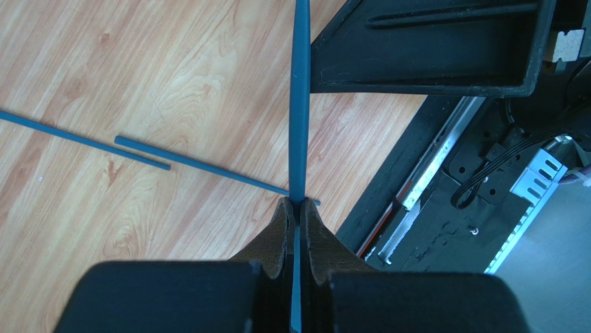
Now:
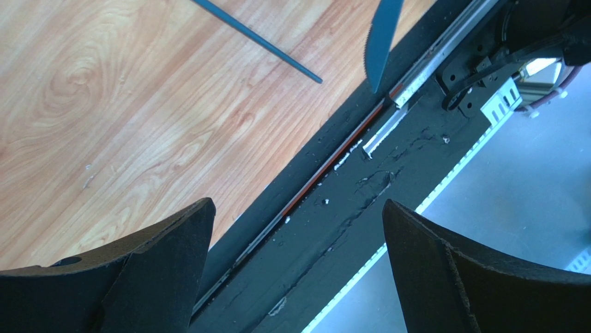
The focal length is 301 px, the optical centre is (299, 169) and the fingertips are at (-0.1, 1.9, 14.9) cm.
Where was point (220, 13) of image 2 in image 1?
[217, 171]
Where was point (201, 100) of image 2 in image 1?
[215, 240]
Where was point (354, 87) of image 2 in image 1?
[359, 194]
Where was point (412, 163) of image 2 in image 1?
[439, 260]
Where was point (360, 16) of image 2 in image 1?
[345, 137]
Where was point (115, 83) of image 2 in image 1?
[147, 241]
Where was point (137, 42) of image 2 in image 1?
[159, 207]
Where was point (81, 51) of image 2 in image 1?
[120, 222]
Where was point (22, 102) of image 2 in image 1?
[86, 266]
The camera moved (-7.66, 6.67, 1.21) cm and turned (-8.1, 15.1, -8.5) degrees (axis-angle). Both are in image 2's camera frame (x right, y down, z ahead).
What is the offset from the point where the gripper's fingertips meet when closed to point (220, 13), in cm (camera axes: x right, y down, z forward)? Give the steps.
Same point in image 1: (217, 171)
Lens distortion: small
Without the rotation = (217, 171) rotated by (8.1, -15.1, 8.5) degrees = (125, 106)
Shift in x = 125 − 220 = -95 px
Pixels from centre = 125 − 299 = -174 px
Depth = (focal length × move right − pixels from centre × move ahead) ÷ shift = (301 × (-7.66) − (-174) × 1.21) ÷ (-95) = (-2305.66 − (-210.54)) ÷ (-95) = -2095.12 ÷ (-95) = 22.1 cm
Right of the camera = (x − centre x) × depth ÷ focal length = (220 − 299) × 22.1 ÷ 301 = -5.8 cm
Down from the camera = (y − centre y) × depth ÷ focal length = (13 − 169) × 22.1 ÷ 301 = -11.5 cm
From the fingertips = (right, down, depth) − fingertips = (-5.8, -11.5, 22.1) − (-0.1, 1.9, 14.9) = (-5.7, -13.4, 7.2) cm
If I closed now, would that point be between the fingertips? no
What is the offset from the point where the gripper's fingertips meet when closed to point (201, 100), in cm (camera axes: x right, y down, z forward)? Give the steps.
Same point in image 1: (215, 240)
Lens distortion: small
Without the rotation = (215, 240) rotated by (8.1, -15.1, 8.5) degrees = (116, 181)
Shift in x = 116 − 201 = -85 px
Pixels from centre = 116 − 299 = -183 px
Depth = (focal length × move right − pixels from centre × move ahead) ÷ shift = (301 × (-7.66) − (-183) × 1.21) ÷ (-85) = (-2305.66 − (-221.43)) ÷ (-85) = -2084.23 ÷ (-85) = 24.5 cm
Right of the camera = (x − centre x) × depth ÷ focal length = (201 − 299) × 24.5 ÷ 301 = -8.0 cm
Down from the camera = (y − centre y) × depth ÷ focal length = (100 − 169) × 24.5 ÷ 301 = -5.6 cm
From the fingertips = (right, down, depth) − fingertips = (-8.0, -5.6, 24.5) − (-0.1, 1.9, 14.9) = (-7.9, -7.5, 9.6) cm
If I closed now, would that point be between the fingertips? no
